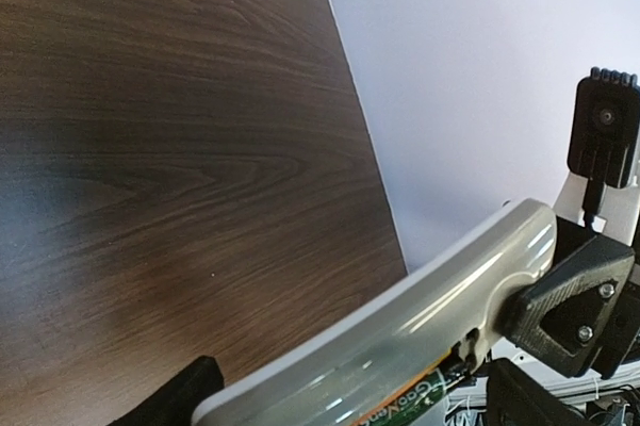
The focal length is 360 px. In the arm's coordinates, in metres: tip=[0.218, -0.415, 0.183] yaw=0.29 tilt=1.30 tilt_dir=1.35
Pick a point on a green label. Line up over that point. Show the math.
Green label: pixel (394, 418)
Going straight down, the gripper lands at: (353, 380)
Error right in the image ~ 0.000 m
Error up in the image ~ -0.010 m
Image right, in the arm's axes = (cos(yaw), sin(yaw)) = (cos(0.29), sin(0.29)) = (0.958, 0.286)
Image up, in the arm's axes = (-sin(yaw), cos(yaw)) = (-0.286, 0.958)
Move = error right * image right + error up * image up = 0.000 * (0.958, 0.286) + (-0.010) * (-0.286, 0.958) = (0.003, -0.010) m
Target = tip + move = (0.218, -0.415) + (0.003, -0.010) = (0.221, -0.425) m
Distance to move = sqrt(0.003**2 + (-0.010)**2) = 0.010 m
Already lined up (within 0.02 m)? 0.010 < 0.02, so yes
